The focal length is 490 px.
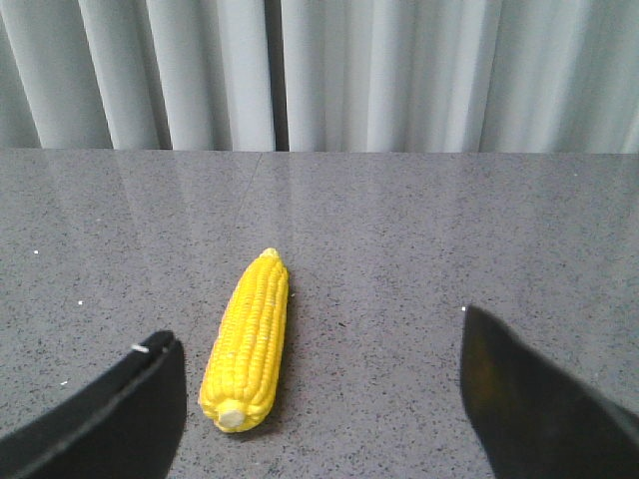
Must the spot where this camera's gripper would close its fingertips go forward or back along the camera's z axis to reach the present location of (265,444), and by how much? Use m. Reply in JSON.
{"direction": "forward", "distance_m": 0.203}

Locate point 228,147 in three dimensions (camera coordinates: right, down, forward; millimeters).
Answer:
(-137, -125, 764)

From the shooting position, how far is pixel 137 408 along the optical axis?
0.089m

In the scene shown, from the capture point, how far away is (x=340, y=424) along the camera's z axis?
33.1 centimetres

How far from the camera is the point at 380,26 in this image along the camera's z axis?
25.05 inches

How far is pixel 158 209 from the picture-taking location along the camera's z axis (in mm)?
585

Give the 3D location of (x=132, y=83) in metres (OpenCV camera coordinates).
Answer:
(-0.261, -0.205, 0.703)

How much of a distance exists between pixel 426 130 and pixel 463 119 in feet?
0.176

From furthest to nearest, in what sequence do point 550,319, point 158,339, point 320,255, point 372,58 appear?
point 372,58, point 320,255, point 550,319, point 158,339

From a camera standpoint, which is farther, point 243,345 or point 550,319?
point 550,319

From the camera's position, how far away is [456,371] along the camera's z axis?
1.207 ft

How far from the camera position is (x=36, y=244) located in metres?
0.522

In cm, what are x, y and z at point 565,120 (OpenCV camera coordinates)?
(34.7, -15.0, 69.0)

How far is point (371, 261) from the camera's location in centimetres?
48.8

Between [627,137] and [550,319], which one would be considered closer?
[550,319]

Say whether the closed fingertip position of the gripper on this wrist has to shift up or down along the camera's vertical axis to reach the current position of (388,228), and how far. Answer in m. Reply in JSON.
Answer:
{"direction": "up", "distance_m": 0.032}

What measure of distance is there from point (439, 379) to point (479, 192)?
1.024ft

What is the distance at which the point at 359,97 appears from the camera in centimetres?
69.9

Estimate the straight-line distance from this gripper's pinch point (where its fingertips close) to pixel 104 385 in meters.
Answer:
0.050

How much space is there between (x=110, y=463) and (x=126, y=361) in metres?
0.021

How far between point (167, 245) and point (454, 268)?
0.965ft

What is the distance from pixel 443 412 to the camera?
33.8cm

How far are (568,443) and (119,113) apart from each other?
29.24 inches

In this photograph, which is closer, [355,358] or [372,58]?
[355,358]

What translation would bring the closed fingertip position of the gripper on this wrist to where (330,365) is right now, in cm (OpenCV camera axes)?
(0.8, 7.3, 25.8)

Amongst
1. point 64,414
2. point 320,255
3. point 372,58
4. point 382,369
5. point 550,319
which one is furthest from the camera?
point 372,58

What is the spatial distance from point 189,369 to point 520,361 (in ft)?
1.062
